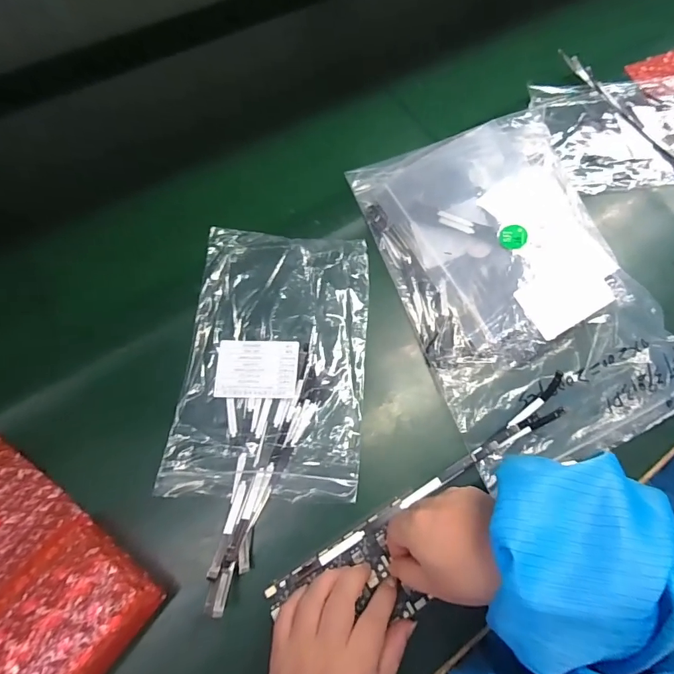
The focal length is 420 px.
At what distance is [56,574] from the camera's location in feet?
1.057

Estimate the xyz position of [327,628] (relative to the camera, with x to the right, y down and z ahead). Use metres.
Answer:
(-0.004, 0.192, 0.292)

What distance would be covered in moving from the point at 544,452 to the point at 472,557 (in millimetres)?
132

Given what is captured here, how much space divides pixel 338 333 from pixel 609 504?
0.242 metres

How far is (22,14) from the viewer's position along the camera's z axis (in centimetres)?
136.9

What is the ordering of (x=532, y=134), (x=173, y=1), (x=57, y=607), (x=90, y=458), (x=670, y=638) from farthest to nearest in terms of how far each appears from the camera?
(x=173, y=1) → (x=532, y=134) → (x=90, y=458) → (x=57, y=607) → (x=670, y=638)

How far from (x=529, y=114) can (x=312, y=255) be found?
0.288m

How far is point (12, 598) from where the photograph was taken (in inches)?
12.60

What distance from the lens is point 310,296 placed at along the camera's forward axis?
0.393 m

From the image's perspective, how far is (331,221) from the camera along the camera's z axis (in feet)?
1.401

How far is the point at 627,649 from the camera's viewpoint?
0.704ft

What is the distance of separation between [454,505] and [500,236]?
23.3 cm

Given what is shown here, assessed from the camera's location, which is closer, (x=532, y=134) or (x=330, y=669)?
(x=330, y=669)

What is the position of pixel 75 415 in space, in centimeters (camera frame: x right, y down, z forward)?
(-20.5, 6.1, 36.8)

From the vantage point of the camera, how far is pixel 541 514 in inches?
9.11

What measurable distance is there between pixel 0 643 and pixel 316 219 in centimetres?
39.2

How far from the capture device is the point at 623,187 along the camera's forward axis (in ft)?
1.415

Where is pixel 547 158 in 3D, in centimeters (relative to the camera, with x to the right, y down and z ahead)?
(22.4, -19.0, 41.2)

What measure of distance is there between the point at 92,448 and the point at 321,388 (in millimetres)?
188

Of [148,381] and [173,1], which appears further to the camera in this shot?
[173,1]

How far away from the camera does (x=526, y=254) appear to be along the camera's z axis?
354 millimetres

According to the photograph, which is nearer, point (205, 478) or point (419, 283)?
point (205, 478)

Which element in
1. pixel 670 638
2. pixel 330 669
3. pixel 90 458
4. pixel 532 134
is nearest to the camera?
pixel 670 638
